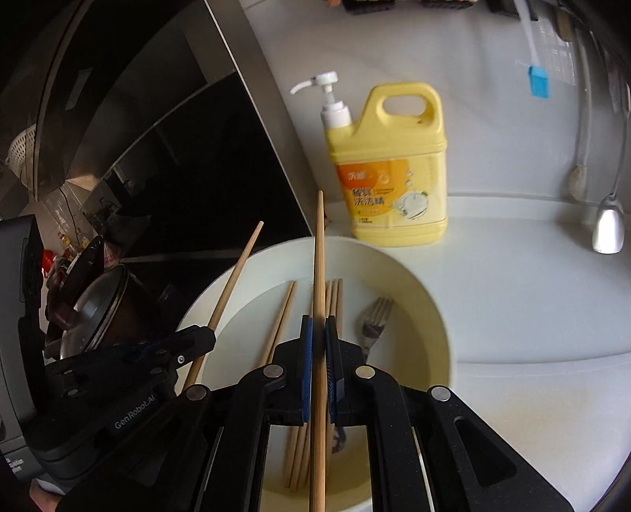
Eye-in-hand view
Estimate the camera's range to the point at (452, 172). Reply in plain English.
Along the camera's viewing axis, the point at (452, 172) is 30.2 centimetres out.
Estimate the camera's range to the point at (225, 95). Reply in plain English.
Along the camera's viewing axis, the point at (225, 95) is 22.2 centimetres out.
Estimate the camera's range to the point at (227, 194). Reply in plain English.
Along the camera's viewing axis, the point at (227, 194) is 35.1 centimetres out.
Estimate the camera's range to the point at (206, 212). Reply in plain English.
Along the camera's viewing axis, the point at (206, 212) is 39.5 centimetres out.
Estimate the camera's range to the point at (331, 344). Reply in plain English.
Along the camera's viewing axis, the point at (331, 344) is 9.5 centimetres out.
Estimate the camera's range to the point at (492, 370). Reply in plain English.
Along the camera's viewing axis, the point at (492, 370) is 17.5 centimetres out.
